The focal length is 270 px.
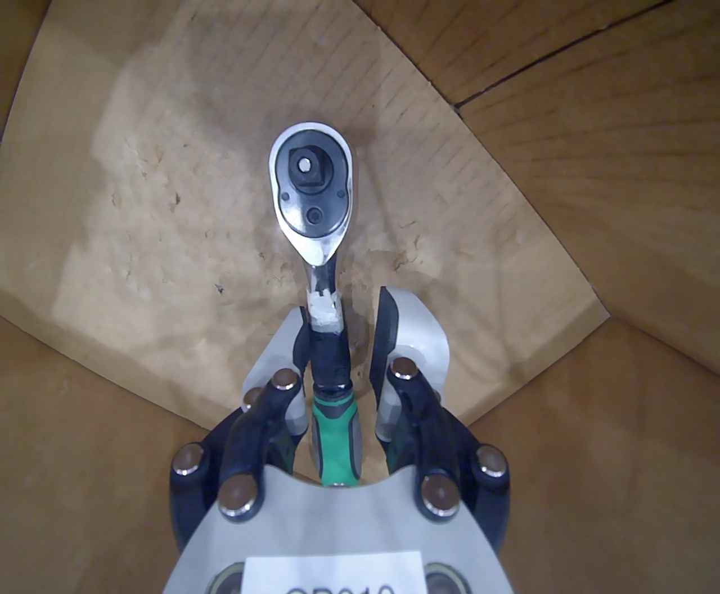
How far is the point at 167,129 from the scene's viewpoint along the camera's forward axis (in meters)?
0.101

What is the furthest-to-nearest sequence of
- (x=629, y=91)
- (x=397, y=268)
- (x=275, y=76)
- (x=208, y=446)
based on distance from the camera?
(x=397, y=268) > (x=275, y=76) > (x=208, y=446) > (x=629, y=91)

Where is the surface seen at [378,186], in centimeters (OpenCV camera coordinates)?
(1.1, -4.5, 11.3)

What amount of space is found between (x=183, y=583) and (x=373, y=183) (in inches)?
4.94

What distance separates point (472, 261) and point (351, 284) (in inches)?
2.33

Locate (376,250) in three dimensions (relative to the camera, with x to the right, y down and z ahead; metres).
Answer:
(0.011, -0.020, 0.125)

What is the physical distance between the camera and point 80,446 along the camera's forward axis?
12.3 centimetres

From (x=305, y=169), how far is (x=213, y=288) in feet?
0.251

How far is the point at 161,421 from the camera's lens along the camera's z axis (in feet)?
0.518

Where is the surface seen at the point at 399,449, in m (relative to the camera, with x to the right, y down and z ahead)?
(0.013, 0.044, 0.077)

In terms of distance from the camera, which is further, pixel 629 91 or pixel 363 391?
pixel 363 391

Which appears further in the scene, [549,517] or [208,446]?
[549,517]

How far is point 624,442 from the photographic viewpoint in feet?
0.371

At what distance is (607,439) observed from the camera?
119 mm

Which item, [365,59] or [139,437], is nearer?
[365,59]

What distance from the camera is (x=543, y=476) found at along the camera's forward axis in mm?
131

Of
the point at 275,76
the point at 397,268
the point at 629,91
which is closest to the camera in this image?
the point at 629,91

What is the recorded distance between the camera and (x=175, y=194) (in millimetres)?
112

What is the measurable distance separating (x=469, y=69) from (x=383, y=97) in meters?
0.033

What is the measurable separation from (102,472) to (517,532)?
204 mm

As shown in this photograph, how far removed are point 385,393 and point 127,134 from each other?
0.450ft

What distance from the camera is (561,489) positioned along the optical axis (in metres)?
0.122

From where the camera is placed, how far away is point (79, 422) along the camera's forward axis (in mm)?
130
